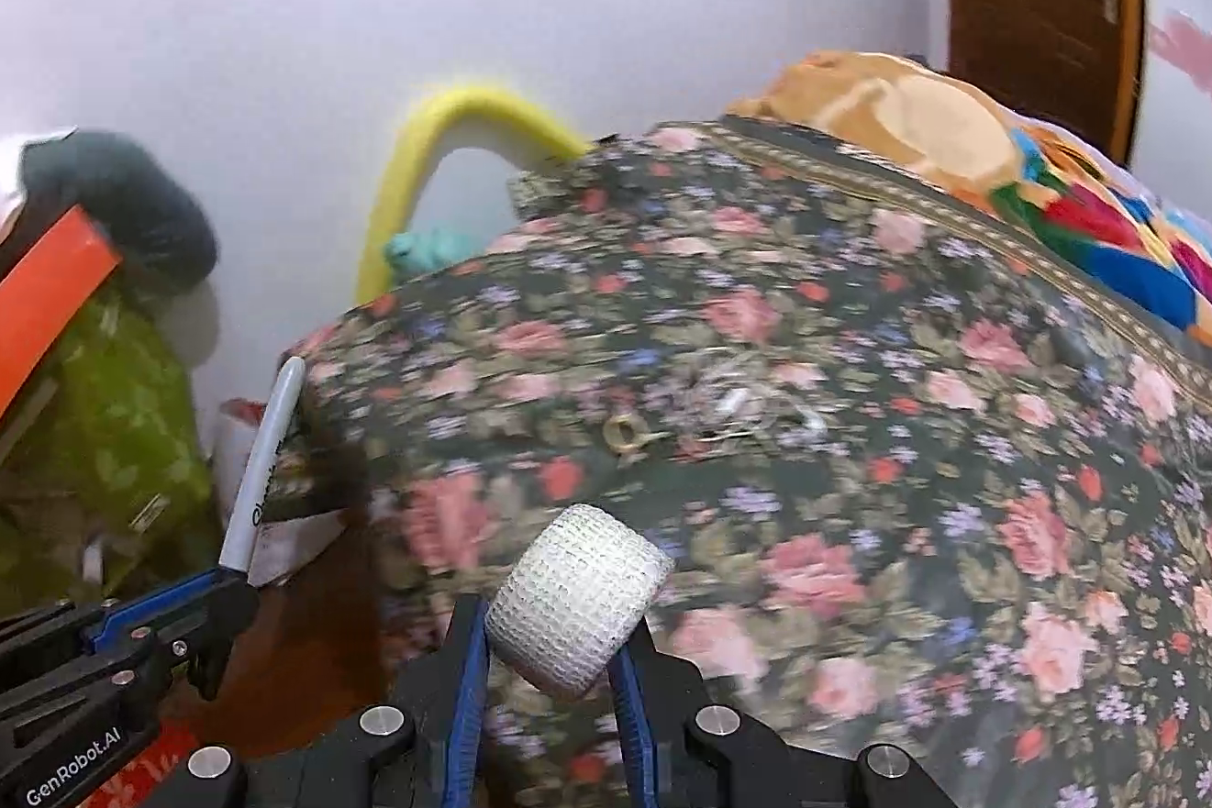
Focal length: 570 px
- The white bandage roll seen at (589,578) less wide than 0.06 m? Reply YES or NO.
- YES
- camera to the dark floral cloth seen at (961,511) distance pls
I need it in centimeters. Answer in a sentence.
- The depth of the dark floral cloth seen at (961,511) is 27.0 cm.
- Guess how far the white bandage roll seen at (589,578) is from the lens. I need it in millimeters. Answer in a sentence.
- Looking through the camera, the white bandage roll seen at (589,578) is about 102 mm away.
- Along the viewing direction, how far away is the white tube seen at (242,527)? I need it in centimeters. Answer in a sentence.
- The white tube seen at (242,527) lies at roughly 18.3 cm from the camera.
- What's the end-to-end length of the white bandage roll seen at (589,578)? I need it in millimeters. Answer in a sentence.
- At its longest, the white bandage roll seen at (589,578) measures roughly 35 mm.
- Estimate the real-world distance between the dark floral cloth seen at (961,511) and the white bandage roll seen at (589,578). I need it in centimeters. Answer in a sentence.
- In the real scene, the dark floral cloth seen at (961,511) and the white bandage roll seen at (589,578) are separated by 29.6 cm, point to point.
